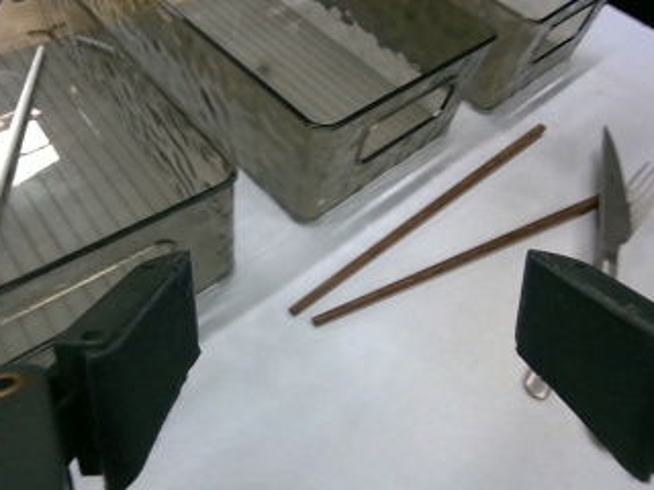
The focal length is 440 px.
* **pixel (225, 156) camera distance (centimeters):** 18.1
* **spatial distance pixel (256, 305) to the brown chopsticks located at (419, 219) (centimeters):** 11.4
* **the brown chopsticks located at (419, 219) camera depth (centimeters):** 27.5
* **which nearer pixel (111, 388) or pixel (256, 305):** pixel (111, 388)
